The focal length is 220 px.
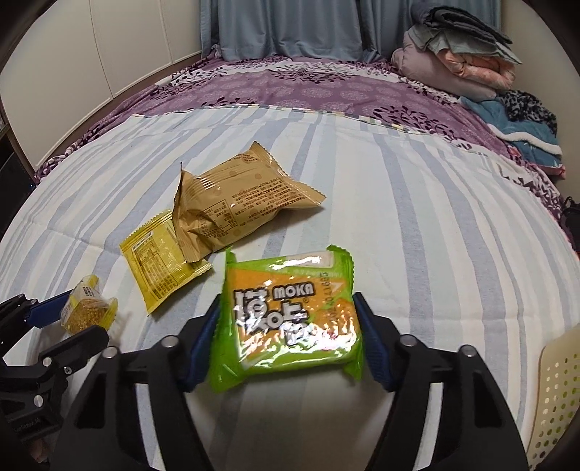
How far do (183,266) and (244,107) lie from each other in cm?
51.0

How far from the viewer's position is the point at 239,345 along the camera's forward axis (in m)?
0.090

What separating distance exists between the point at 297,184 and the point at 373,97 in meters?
0.623

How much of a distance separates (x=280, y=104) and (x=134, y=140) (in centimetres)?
36.9

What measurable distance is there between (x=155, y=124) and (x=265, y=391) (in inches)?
25.15

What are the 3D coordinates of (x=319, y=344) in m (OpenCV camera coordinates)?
(0.013, 0.047, 0.091)

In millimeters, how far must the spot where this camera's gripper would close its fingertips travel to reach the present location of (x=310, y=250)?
37

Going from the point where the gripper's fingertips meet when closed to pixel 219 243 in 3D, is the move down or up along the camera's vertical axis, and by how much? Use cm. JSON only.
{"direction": "up", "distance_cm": 3.4}

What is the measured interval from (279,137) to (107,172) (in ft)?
0.900

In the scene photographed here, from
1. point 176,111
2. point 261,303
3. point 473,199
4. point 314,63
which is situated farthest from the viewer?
point 314,63

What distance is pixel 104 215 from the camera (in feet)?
0.597

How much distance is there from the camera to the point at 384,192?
0.189 m

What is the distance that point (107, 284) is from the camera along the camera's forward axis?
132 mm

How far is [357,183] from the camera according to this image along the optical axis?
0.645 ft

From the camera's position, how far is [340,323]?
9.6 centimetres

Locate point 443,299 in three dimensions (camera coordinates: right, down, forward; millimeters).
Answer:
(102, 41, 119)

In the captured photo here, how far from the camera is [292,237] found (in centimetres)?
15.5

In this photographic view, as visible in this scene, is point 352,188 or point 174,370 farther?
point 352,188

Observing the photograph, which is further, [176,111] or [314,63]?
[314,63]

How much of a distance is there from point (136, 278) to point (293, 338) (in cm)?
11.4

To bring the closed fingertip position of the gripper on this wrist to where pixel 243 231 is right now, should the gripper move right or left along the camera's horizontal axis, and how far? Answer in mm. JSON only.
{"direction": "left", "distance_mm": 31}

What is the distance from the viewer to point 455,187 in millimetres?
201

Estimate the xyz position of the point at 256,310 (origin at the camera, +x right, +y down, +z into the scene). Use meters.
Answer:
(-0.015, 0.033, 0.100)

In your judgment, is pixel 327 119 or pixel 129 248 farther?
pixel 327 119

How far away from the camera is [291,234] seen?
0.515ft

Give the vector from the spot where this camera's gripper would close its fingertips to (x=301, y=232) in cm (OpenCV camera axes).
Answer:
(0.7, -4.1, 2.9)

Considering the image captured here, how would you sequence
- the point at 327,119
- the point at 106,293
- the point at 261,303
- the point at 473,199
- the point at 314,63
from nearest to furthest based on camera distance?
the point at 261,303 < the point at 106,293 < the point at 473,199 < the point at 327,119 < the point at 314,63
